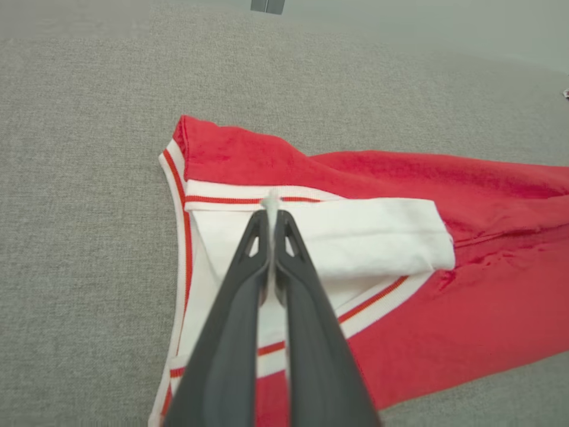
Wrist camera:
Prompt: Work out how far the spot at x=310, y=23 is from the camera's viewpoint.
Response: about 13.8 inches

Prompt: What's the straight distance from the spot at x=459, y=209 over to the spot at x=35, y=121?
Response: about 11.9 inches

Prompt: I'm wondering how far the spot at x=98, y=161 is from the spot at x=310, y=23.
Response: about 12.2 inches

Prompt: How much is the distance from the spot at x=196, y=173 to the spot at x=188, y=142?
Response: about 0.8 inches

